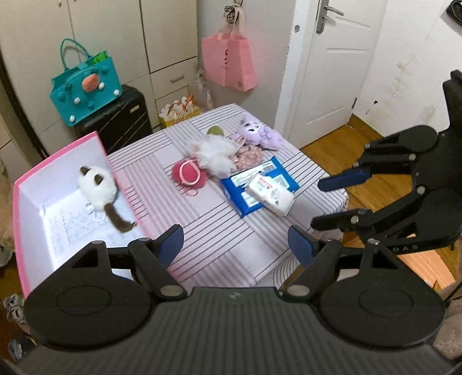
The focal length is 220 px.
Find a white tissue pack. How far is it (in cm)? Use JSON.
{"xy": [271, 194], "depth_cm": 35.0}
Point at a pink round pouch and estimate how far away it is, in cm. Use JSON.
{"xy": [187, 174], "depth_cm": 36.9}
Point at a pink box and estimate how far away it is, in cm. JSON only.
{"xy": [58, 173], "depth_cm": 30.2}
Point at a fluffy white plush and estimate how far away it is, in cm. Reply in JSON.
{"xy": [214, 154], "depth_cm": 35.6}
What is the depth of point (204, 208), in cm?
36.2
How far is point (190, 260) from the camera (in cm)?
30.3
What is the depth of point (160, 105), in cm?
120.9
